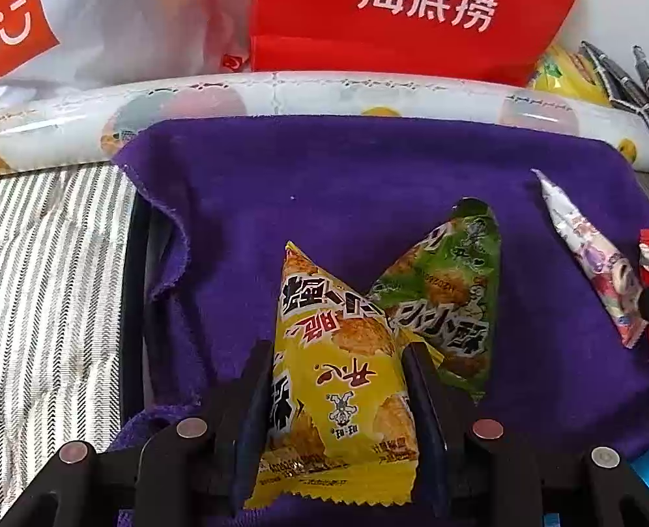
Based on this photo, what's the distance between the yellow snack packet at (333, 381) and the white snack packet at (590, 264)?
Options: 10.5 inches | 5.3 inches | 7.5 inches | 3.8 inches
7.5 inches
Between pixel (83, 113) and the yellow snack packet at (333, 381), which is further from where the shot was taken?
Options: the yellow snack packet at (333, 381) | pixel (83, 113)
pixel (83, 113)
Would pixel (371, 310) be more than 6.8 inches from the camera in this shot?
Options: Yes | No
No
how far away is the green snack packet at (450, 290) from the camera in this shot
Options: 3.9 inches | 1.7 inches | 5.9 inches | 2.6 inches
5.9 inches
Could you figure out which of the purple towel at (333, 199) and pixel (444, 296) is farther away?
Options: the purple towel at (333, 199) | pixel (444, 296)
the purple towel at (333, 199)
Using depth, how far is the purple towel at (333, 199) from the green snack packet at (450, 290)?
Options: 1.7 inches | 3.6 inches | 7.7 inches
3.6 inches
